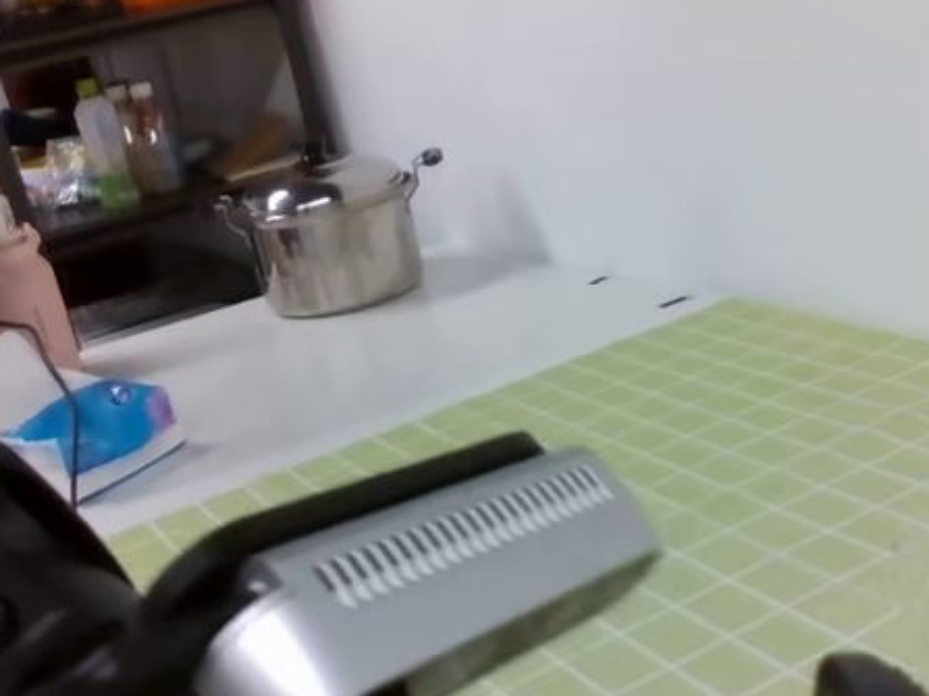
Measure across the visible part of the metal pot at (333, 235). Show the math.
Real span: about 17.1 cm
Edge pixels: (326, 164), (356, 308)
Span in the image = sqrt((356 - 326)^2 + (308 - 164)^2) = 147 px
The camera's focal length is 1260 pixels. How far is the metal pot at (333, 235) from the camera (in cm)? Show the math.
Depth = focal length * real span / span in the image = 1260 * 17.1 / 147 = 146.6 cm
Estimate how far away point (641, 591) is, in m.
0.74
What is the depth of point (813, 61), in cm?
104.5
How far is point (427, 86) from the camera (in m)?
1.65
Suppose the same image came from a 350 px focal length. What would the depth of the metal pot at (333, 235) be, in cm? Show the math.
Depth = focal length * real span / span in the image = 350 * 17.1 / 147 = 40.7 cm
